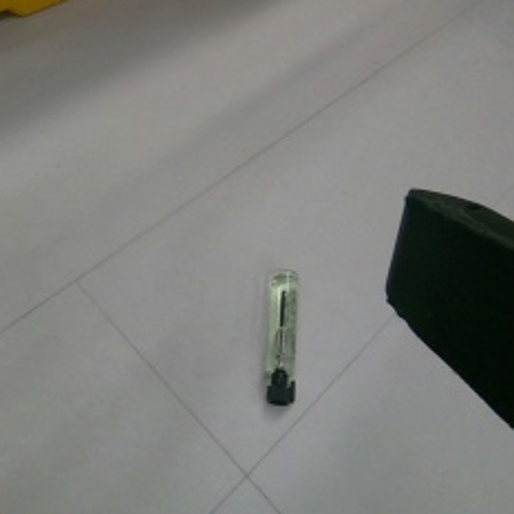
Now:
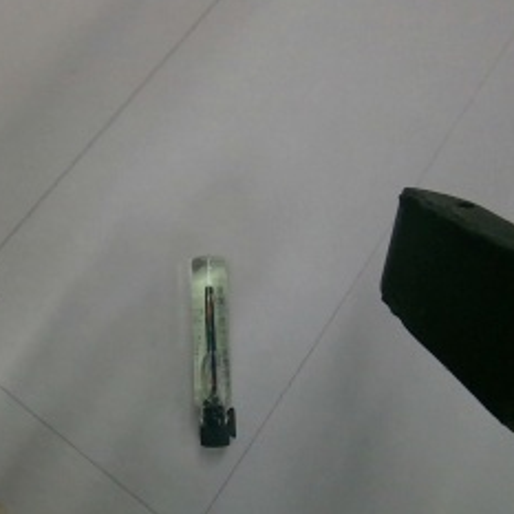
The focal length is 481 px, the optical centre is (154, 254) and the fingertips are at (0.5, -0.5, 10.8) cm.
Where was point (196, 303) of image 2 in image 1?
[273, 302]
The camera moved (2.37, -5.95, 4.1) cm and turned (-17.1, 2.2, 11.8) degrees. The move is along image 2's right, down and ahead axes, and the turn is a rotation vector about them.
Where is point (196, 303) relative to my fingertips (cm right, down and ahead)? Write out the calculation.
In image 1: (273, 302)
Lens distortion: small
Without the rotation = (273, 302) rotated by (17.1, -2.2, -11.8) degrees = (248, 134)
Disparity in y = 134 - 303 = -169 px
Pixels from centre = 134 - 254 = -120 px
Depth = (focal length * move down - pixels from centre * move ahead) / disparity = (481 * (-5.95) - (-120) * 4.1) / (-169) = (-2861.95 - (-492)) / (-169) = -2369.95 / (-169) = 14.0 cm
Right of the camera = (x - centre x) * depth / focal length = (196 - 154) * 14.0 / 481 = 1.2 cm
Down from the camera = (y - centre y) * depth / focal length = (303 - 254) * 14.0 / 481 = 1.4 cm
From the fingertips = (right, down, depth) - fingertips = (1.2, 1.4, 14.0) - (0.5, -0.5, 10.8) = (0.7, 1.9, 3.2) cm
If I closed now, would that point be between the fingertips? no
